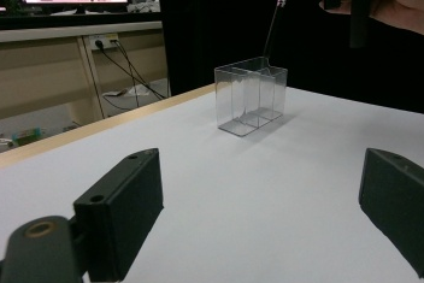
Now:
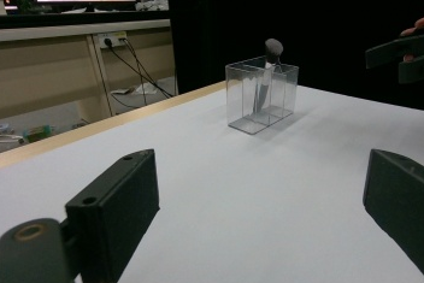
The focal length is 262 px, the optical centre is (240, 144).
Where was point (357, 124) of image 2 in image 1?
[345, 125]
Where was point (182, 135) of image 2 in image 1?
[172, 138]
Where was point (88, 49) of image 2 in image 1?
[79, 51]
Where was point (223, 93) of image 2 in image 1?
[213, 95]
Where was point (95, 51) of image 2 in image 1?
[86, 53]
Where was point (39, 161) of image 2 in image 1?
[26, 166]
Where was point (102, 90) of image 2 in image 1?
[94, 93]
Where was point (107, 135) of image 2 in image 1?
[97, 138]
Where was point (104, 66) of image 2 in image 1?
[95, 68]
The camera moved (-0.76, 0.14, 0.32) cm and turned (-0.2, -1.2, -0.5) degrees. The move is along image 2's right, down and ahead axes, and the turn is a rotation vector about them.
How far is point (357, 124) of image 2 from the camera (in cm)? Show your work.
Same point in image 1: (345, 125)
Lens distortion: small
Corrected for the turn = (345, 125) rotated by (0.2, 1.2, 0.5) degrees = (352, 125)
Shift in x = 352 - 357 = -5 px, too small to triangulate
Depth ≈ 46.1 cm
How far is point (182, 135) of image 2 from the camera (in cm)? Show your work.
Same point in image 1: (172, 138)
Lens distortion: small
Corrected for the turn = (172, 138) rotated by (0.2, 1.2, 0.5) degrees = (178, 137)
Shift in x = 178 - 182 = -4 px, too small to triangulate
Depth ≈ 41.4 cm
